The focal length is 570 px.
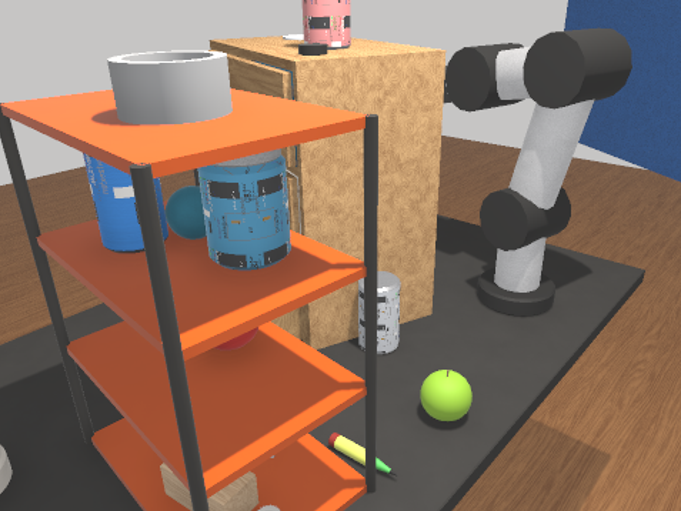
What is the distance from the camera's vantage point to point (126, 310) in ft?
1.57

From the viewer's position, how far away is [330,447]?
732 millimetres

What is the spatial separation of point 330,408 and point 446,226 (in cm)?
89.5

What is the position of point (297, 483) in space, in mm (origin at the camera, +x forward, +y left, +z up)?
(669, 50, -268)

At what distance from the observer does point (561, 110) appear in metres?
0.84

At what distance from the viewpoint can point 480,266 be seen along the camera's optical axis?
1.19 meters

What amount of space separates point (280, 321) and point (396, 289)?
192 millimetres

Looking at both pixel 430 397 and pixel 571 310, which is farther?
pixel 571 310

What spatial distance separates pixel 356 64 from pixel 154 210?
1.603 feet

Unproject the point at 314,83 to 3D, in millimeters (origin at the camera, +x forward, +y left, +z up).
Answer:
(757, 34, 230)

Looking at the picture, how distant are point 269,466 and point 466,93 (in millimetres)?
678

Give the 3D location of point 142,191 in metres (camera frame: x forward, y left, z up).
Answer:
(0.358, 0.125, 0.040)

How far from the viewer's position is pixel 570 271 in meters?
1.16

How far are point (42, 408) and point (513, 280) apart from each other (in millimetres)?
779

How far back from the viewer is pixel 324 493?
25.75 inches

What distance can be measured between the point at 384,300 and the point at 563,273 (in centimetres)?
48.4

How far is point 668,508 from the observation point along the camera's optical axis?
1.61 meters

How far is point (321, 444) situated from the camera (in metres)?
0.72

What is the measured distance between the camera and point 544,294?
1006 mm
